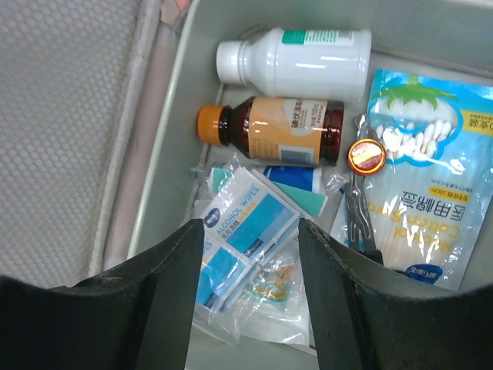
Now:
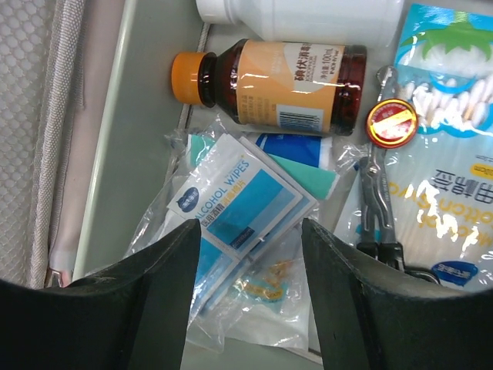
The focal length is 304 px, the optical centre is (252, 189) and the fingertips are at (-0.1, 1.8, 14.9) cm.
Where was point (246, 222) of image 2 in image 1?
[256, 235]
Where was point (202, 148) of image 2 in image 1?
[223, 178]
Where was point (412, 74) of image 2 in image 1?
[381, 119]
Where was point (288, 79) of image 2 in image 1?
[287, 126]
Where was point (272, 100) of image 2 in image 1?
[275, 141]
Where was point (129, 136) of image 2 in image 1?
[166, 170]
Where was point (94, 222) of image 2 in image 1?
[140, 236]
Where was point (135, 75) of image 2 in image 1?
[174, 125]
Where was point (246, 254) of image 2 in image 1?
[256, 261]
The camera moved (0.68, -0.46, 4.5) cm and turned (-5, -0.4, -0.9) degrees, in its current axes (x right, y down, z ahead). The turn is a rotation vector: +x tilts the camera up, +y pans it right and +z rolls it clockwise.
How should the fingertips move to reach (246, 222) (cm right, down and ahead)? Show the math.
Match in image 1: (256, 235)
Lens distortion: small
With the camera's turn undone = (256, 235) rotated by (5, 0.4, 0.9) degrees = (258, 208)
Parallax in y = 208 - 222 = -14 px
Pixels from centre = 208 - 189 = 19 px
Depth = (focal length × move down - pixels from centre × move ahead) / parallax = (304 × (-0.46) - 19 × 4.5) / (-14) = (-139.84 - 85.5) / (-14) = -225.34 / (-14) = 16.1 cm
Right of the camera = (x - centre x) × depth / focal length = (246 - 252) × 16.1 / 304 = -0.3 cm
Down from the camera = (y - centre y) × depth / focal length = (222 - 189) × 16.1 / 304 = 1.7 cm
Offset = (right, down, depth) - fingertips = (-0.3, 1.7, 16.1) - (-0.1, 1.8, 14.9) = (-0.2, -0.1, 1.2) cm
If I closed now, would that point be between the fingertips? maybe
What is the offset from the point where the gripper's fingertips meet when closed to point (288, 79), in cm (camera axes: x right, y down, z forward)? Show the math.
Match in image 1: (287, 126)
Lens distortion: small
With the camera's turn undone = (287, 126) rotated by (5, 0.4, 0.9) degrees = (291, 98)
Parallax in y = 98 - 79 = 19 px
Pixels from centre = 98 - 189 = -91 px
Depth = (focal length × move down - pixels from centre × move ahead) / parallax = (304 × (-0.46) - (-91) × 4.5) / 19 = (-139.84 - (-409.5)) / 19 = 269.66 / 19 = 14.2 cm
Right of the camera = (x - centre x) × depth / focal length = (288 - 252) × 14.2 / 304 = 1.7 cm
Down from the camera = (y - centre y) × depth / focal length = (79 - 189) × 14.2 / 304 = -5.1 cm
Offset = (right, down, depth) - fingertips = (1.7, -5.1, 14.2) - (-0.1, 1.8, 14.9) = (1.8, -6.9, -0.7) cm
If I closed now, would that point be between the fingertips? no
